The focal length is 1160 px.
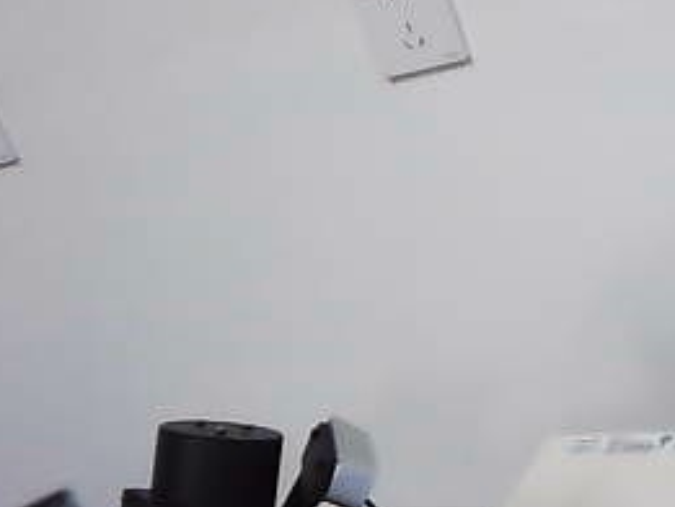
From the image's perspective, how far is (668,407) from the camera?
100.1cm

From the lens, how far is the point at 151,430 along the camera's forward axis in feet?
4.560

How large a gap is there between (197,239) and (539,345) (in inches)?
14.84

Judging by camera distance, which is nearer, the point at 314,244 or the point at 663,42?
the point at 663,42

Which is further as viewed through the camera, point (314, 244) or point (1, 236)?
point (1, 236)

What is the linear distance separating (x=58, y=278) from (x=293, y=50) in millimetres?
453

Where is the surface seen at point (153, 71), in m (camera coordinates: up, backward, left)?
(0.172, -1.145, 0.170)

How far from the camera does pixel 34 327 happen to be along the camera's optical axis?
141.2 centimetres

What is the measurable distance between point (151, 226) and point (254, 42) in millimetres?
262

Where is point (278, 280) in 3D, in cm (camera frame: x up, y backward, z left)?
(-2.7, -118.2, 5.9)

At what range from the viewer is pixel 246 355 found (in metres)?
1.252

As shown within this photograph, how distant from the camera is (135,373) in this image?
4.455 feet

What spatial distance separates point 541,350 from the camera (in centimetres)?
105.0

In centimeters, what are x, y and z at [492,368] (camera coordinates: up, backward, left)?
(-10.9, -108.9, -14.5)

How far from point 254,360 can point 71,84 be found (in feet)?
1.087

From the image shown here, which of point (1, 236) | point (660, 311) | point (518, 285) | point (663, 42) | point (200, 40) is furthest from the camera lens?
point (1, 236)

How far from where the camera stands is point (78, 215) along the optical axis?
4.229 ft

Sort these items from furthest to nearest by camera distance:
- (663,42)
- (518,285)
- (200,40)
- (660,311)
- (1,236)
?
1. (1,236)
2. (200,40)
3. (518,285)
4. (660,311)
5. (663,42)

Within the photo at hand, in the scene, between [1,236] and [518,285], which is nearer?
[518,285]

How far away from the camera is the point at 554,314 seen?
1.023 m

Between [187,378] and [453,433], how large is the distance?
12.92 inches

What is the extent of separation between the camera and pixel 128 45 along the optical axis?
3.757ft

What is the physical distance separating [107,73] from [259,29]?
0.193 meters
